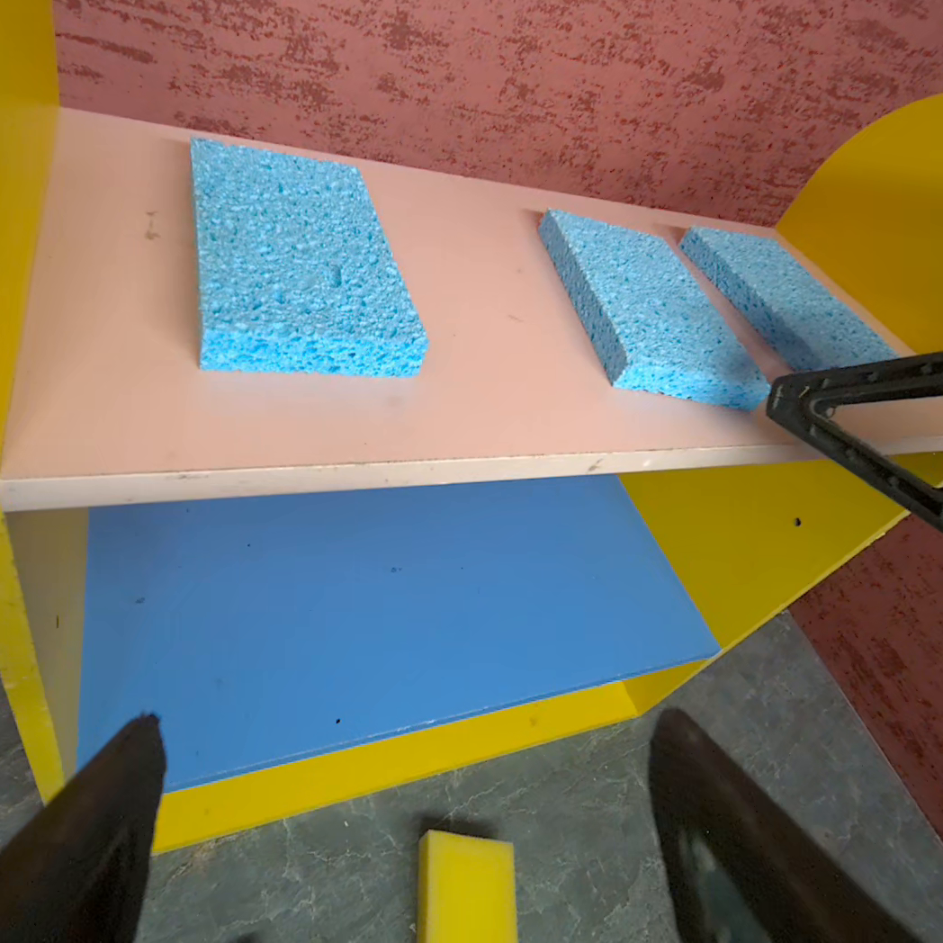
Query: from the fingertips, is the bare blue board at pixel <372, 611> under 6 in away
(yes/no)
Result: no
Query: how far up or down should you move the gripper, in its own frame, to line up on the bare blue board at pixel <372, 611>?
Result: down 9.7 in
